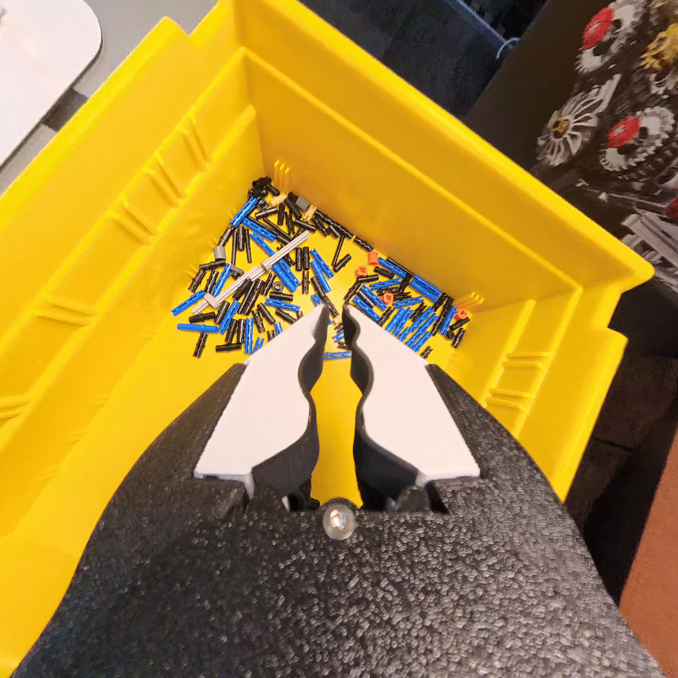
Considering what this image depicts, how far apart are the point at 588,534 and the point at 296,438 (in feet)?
0.886

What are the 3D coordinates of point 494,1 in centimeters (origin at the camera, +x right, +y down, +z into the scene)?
(58.9, -128.0, 108.0)

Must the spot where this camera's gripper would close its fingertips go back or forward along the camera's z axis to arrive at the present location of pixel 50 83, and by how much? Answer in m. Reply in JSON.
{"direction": "forward", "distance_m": 0.028}

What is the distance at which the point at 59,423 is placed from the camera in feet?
0.484

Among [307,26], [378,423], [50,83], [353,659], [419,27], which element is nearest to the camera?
[353,659]

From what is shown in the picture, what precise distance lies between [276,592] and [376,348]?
7.4 centimetres

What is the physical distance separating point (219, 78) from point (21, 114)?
0.156m

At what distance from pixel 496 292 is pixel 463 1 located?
1.536 metres

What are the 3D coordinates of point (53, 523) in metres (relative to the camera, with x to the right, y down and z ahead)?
(-0.164, 0.106, 0.163)

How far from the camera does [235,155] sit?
15.9 cm

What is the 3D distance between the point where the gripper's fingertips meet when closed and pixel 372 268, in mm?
71

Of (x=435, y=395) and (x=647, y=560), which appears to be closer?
(x=435, y=395)

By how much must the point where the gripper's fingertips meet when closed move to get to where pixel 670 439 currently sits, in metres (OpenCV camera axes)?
(0.220, 0.081, 0.036)

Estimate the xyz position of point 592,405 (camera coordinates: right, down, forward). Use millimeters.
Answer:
(102, 27, 114)

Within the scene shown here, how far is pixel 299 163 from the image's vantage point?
17.2cm

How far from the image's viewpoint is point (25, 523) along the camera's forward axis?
0.527ft

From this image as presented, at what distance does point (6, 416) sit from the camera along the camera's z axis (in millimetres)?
119

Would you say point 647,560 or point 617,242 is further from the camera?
point 647,560

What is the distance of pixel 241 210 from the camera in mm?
189

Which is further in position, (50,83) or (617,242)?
(50,83)

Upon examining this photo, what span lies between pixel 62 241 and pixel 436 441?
14.3 centimetres

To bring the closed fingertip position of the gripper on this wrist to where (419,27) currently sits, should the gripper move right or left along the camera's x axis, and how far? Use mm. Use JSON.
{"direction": "right", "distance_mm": 293}

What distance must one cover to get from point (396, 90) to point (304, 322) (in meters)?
0.098

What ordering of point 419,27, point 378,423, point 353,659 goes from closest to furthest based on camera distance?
1. point 353,659
2. point 378,423
3. point 419,27

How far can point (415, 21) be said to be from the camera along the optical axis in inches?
40.88

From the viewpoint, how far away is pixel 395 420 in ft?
0.250

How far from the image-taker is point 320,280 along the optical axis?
0.644ft
